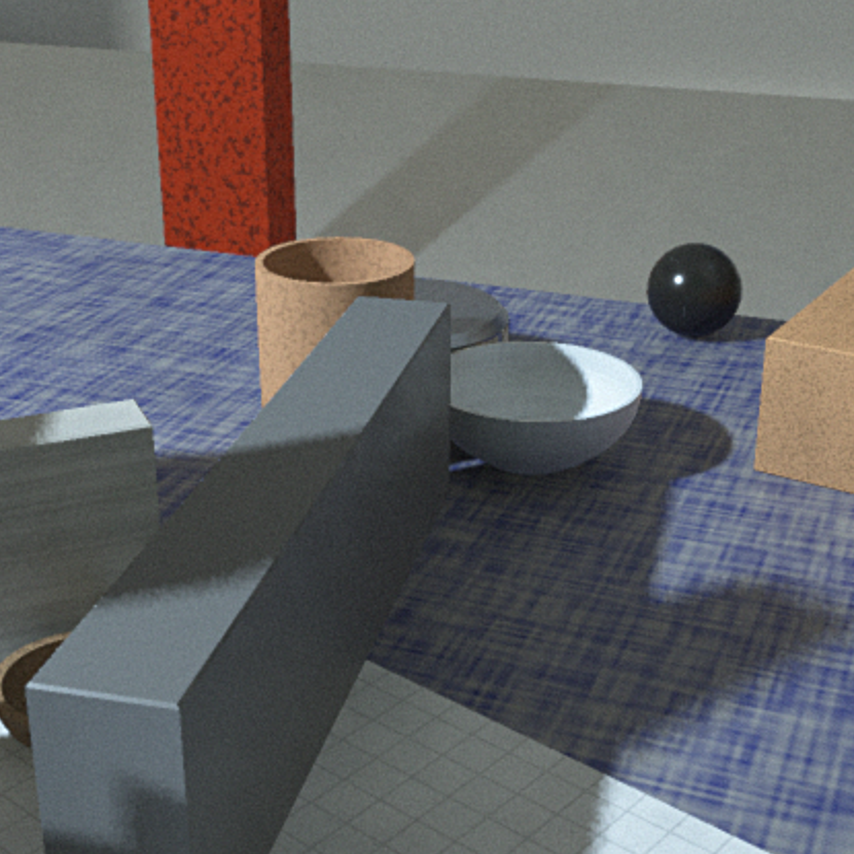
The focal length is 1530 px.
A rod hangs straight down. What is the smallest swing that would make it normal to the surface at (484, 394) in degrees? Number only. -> 52
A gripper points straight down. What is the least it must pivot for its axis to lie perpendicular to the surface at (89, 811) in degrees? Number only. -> 90
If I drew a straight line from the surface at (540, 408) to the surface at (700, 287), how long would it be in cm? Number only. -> 11.9
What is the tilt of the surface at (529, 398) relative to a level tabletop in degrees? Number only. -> 46
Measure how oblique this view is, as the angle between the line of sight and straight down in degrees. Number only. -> 66
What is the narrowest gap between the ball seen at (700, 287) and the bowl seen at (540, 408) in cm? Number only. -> 9.7
